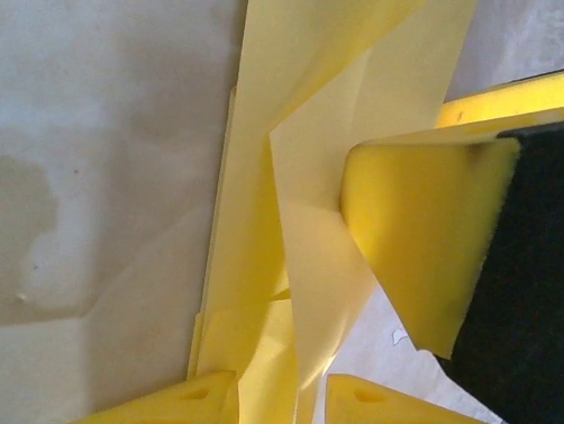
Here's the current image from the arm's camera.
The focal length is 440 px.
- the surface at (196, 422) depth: 6.7 cm
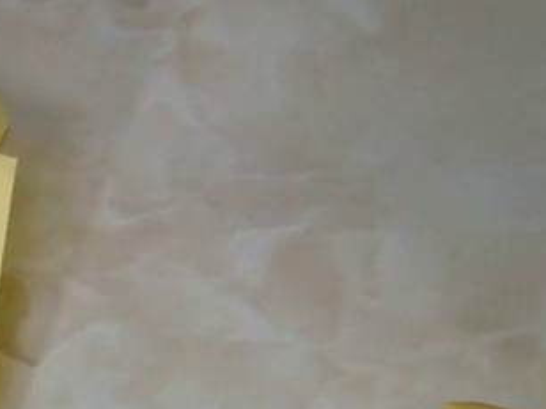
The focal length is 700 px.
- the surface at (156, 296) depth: 18.9 cm
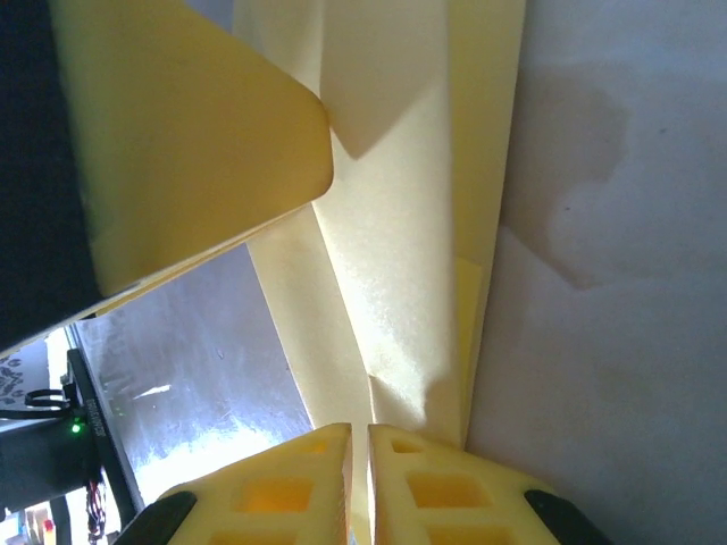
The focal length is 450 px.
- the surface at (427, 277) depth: 8.2 cm
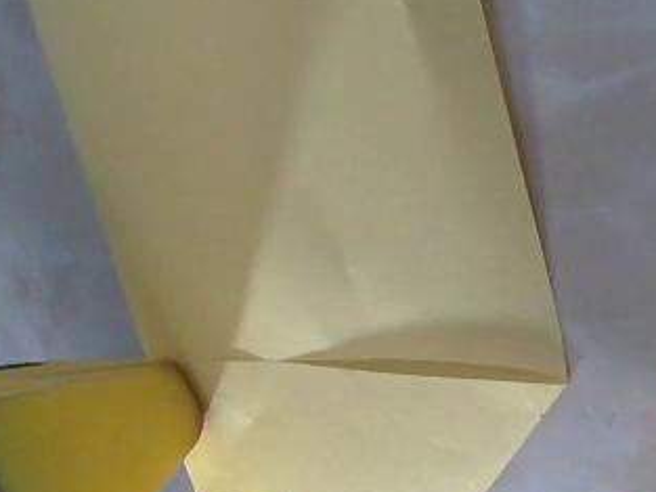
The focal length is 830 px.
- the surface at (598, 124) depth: 8.7 cm
